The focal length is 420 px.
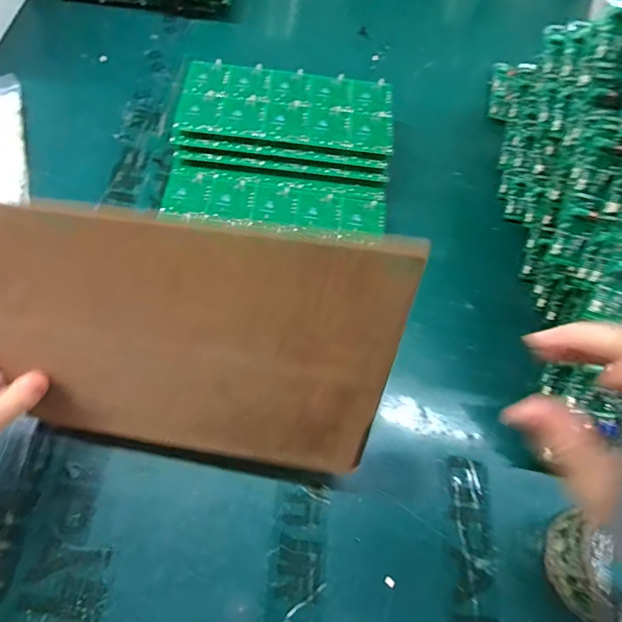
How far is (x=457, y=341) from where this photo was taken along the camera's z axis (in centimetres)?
41.9

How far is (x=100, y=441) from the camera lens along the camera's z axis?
33.3 centimetres

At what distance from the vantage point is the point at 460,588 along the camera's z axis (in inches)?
13.15

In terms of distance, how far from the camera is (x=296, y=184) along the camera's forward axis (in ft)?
1.46

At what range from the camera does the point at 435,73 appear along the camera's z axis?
0.58 meters

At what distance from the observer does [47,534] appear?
301 mm

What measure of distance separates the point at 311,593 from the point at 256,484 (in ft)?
0.28

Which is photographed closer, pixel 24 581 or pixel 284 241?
pixel 284 241

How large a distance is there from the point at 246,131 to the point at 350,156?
0.11 m

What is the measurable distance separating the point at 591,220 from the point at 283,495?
322 mm

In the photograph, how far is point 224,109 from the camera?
43.5 centimetres

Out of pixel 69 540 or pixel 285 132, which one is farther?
pixel 285 132

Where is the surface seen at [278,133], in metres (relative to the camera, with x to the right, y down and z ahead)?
(-0.035, -0.182, 0.432)

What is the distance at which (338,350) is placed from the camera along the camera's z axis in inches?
9.32

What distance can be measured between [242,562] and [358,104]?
0.45 meters

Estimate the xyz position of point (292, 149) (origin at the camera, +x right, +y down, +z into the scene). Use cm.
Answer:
(-2.1, -16.7, 43.6)

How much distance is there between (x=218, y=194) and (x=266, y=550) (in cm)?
32.5

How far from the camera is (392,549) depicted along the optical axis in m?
0.34

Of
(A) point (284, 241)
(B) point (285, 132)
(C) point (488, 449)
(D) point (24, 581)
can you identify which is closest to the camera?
(A) point (284, 241)

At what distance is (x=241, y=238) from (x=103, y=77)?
45.7 cm

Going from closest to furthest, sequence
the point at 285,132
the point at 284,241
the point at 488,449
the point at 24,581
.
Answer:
the point at 284,241 → the point at 24,581 → the point at 488,449 → the point at 285,132

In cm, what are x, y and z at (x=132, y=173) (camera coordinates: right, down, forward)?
(-19.6, -15.0, 44.6)

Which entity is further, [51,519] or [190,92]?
[190,92]
